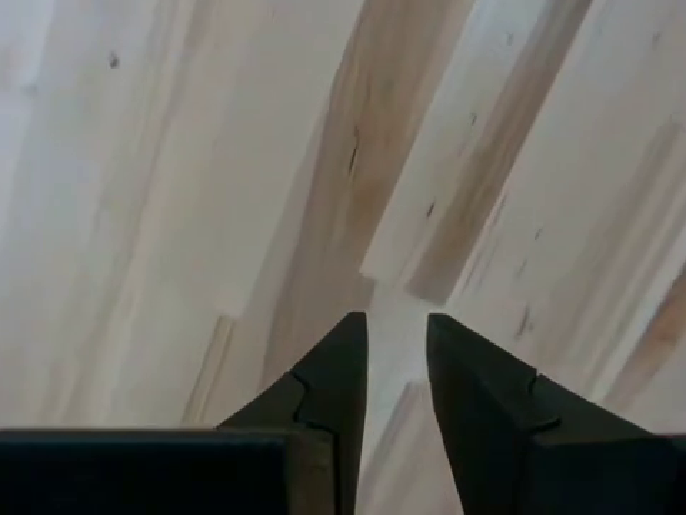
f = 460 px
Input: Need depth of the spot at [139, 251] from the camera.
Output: 23.8 cm, roughly.
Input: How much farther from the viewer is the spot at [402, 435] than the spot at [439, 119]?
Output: By about 3.3 cm.
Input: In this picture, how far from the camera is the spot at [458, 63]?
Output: Its depth is about 20.0 cm.
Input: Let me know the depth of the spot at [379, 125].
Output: The spot at [379, 125] sits about 21.0 cm away.
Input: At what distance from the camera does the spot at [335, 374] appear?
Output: 7.4 cm.
